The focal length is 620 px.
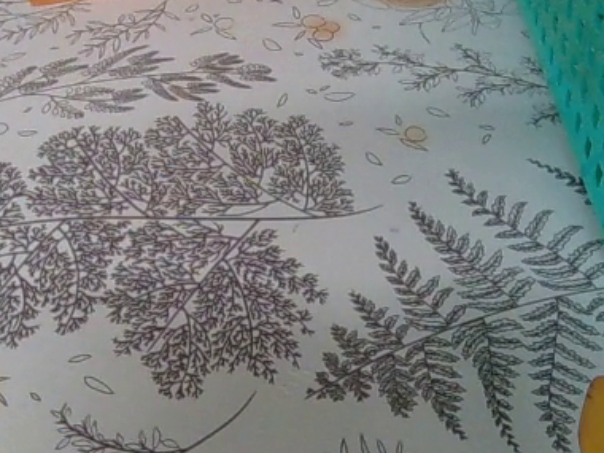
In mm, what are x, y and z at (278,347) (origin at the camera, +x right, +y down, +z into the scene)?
(-7, 33, 173)

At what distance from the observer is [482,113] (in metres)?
0.226

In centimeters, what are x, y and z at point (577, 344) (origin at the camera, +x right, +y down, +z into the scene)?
(7.6, 3.2, 17.7)

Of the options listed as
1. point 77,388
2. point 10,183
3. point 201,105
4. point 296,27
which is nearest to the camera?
point 77,388

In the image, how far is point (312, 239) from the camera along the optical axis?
0.634 feet

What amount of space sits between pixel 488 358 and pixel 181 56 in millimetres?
156

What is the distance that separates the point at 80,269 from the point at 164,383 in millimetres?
45

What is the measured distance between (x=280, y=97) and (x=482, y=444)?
132mm

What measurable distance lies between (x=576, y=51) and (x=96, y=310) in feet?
0.534

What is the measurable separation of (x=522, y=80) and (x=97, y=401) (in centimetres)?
18.6

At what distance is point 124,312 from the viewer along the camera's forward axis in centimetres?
17.7

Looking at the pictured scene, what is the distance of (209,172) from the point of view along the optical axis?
8.14 inches

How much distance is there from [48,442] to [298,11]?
0.615 feet

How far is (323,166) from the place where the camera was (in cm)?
21.0

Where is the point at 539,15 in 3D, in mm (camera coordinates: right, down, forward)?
(87, -78, 227)

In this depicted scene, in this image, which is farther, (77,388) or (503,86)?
(503,86)

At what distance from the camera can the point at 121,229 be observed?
192 millimetres

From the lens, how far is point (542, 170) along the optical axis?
0.212m

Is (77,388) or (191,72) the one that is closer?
(77,388)

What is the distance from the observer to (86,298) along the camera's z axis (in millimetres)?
179

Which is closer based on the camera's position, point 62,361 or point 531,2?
point 62,361

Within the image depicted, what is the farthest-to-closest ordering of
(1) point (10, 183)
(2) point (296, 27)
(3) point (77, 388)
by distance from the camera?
(2) point (296, 27) → (1) point (10, 183) → (3) point (77, 388)

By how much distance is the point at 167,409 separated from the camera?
6.39 inches
